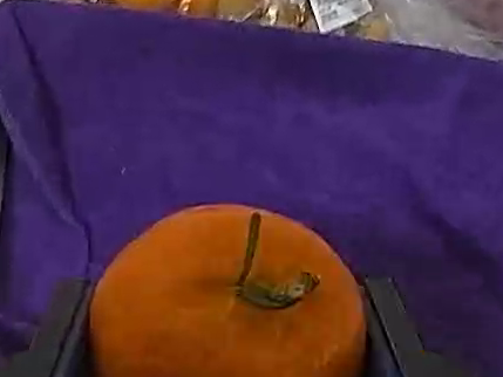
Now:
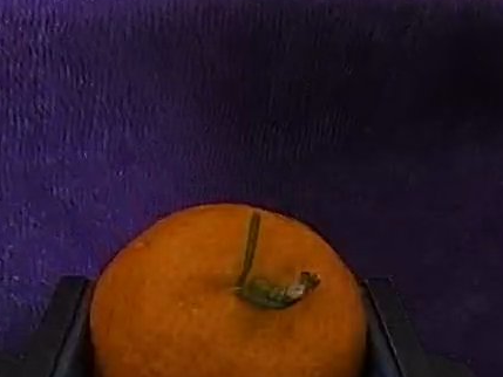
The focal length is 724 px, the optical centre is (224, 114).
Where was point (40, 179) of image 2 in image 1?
[108, 79]
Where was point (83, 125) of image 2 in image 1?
[126, 61]
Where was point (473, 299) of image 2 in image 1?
[282, 152]
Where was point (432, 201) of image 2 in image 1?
[264, 115]
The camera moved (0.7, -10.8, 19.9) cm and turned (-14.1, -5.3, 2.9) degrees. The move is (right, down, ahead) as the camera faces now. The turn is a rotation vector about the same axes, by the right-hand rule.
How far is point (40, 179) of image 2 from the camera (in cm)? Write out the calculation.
Same point in image 1: (108, 79)
Lens distortion: small
Without the rotation = (108, 79) rotated by (14.1, 5.3, -2.9) degrees = (166, -100)
Shift in y = -100 - 179 = -279 px
Pixels from centre = -100 - 114 = -214 px
Depth = (focal length × move down - pixels from centre × move ahead) / shift = (724 × (-10.8) - (-214) × 19.9) / (-279) = (-7819.2 - (-4258.6)) / (-279) = -3560.6 / (-279) = 12.8 cm
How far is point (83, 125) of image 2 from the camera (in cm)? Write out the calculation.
Same point in image 1: (126, 61)
Lens distortion: small
Without the rotation = (126, 61) rotated by (14.1, 5.3, -2.9) degrees = (183, -120)
Shift in y = -120 - 125 = -245 px
Pixels from centre = -120 - 114 = -234 px
Depth = (focal length × move down - pixels from centre × move ahead) / shift = (724 × (-10.8) - (-234) × 19.9) / (-245) = (-7819.2 - (-4656.6)) / (-245) = -3162.6 / (-245) = 12.9 cm
